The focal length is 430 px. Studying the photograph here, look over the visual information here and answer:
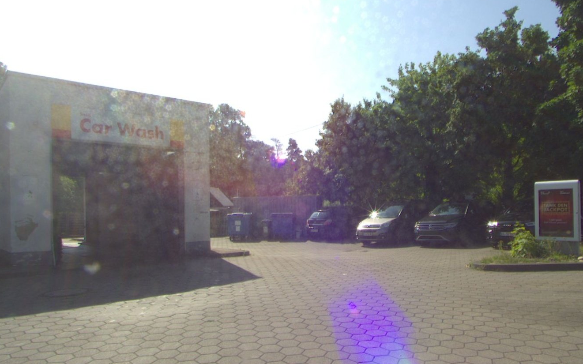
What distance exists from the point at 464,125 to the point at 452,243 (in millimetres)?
4642

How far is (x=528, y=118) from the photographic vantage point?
16.5 meters

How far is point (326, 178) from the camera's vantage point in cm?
2296

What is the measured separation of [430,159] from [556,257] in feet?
36.0

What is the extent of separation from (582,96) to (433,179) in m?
9.08

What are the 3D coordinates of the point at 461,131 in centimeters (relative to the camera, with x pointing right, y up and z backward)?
(706, 201, -1781)

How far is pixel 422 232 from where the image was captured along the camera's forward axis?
15.6 meters

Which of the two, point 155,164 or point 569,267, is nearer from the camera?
point 569,267

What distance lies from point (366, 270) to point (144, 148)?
745 cm

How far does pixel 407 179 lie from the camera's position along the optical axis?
2089 cm

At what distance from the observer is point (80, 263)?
1109cm

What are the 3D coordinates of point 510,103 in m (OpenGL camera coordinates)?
(8.55, 2.91, -16.65)

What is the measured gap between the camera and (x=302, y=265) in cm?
1038

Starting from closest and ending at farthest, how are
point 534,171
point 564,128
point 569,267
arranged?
point 569,267
point 564,128
point 534,171

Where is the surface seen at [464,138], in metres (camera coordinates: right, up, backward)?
(7.14, 1.71, -17.66)

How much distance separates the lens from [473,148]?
56.0 ft

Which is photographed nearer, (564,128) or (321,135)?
(564,128)

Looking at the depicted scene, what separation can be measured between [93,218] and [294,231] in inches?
389

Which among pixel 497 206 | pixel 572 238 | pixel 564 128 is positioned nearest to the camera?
pixel 572 238

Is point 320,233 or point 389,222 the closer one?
point 389,222

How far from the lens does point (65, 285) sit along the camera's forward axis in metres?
8.17

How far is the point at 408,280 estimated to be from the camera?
792cm

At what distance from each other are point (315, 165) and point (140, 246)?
11.1 metres
